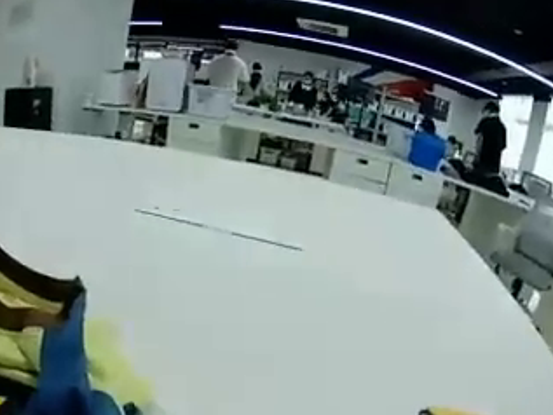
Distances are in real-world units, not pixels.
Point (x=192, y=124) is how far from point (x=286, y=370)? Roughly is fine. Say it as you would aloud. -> Two hundred thirty-six centimetres
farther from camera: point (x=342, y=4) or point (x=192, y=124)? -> Point (x=342, y=4)
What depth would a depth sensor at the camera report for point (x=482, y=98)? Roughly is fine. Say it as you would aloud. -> Five hundred eighty-eight centimetres
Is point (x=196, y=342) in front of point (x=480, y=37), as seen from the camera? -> Yes
